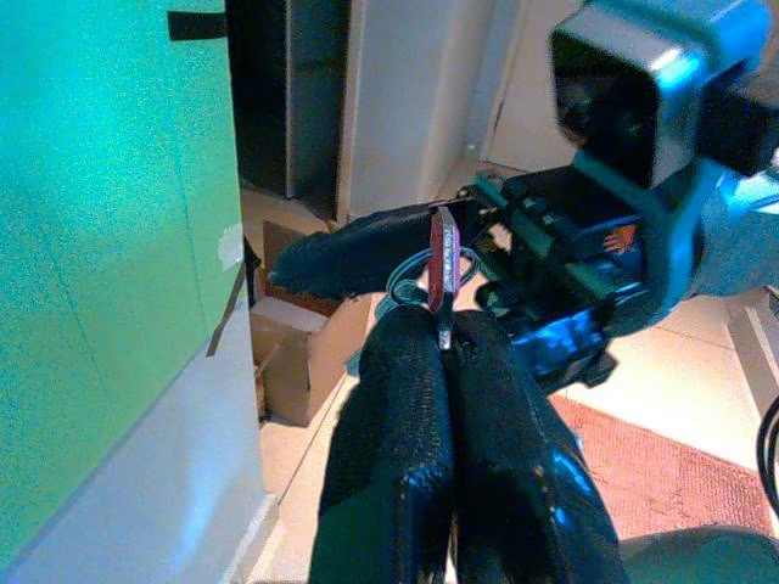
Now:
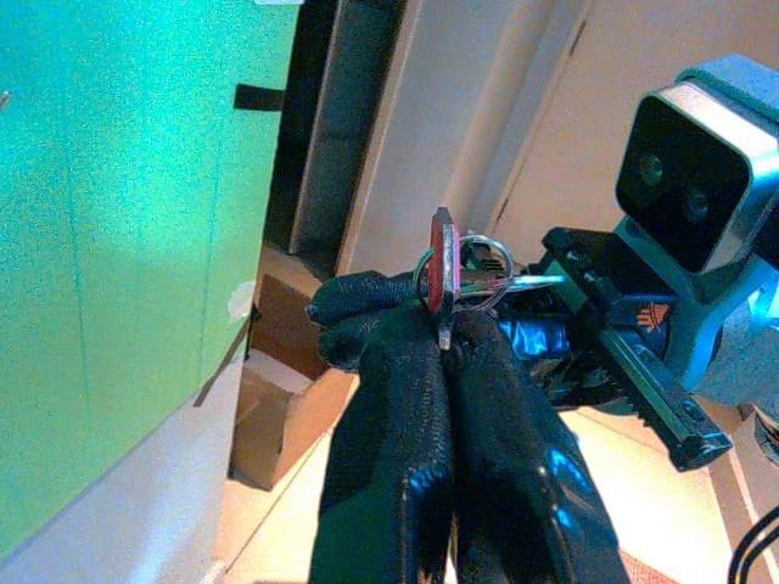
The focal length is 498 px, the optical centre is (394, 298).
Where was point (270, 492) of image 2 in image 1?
[308, 427]
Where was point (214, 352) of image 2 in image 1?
[215, 300]
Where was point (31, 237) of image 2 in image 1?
out of view
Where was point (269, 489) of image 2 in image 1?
[306, 425]
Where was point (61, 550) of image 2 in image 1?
[109, 500]
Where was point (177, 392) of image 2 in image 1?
[185, 344]
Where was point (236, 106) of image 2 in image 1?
[173, 37]
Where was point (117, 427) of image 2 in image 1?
[132, 383]
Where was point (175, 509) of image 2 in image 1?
[214, 453]
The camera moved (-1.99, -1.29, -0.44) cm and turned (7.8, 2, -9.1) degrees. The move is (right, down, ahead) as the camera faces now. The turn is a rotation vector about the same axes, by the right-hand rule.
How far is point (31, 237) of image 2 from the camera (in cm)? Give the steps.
Match in image 1: out of view, so can't triangulate
Depth by eye ≈ 22.2 cm
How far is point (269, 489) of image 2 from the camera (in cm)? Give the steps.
Match in image 1: (306, 425)
Lens distortion: small
Without the rotation = (306, 425) rotated by (-7.8, -2, 9.1) degrees = (258, 483)
Shift in x = 258 - 269 = -11 px
Pixels from centre = 258 - 394 = -136 px
Depth = (focal length · move right - pixels from centre · move ahead) / shift = (498 · (-1.99) - (-136) · (-0.44)) / (-11) = (-991.02 - 59.84) / (-11) = -1050.86 / (-11) = 95.5 cm
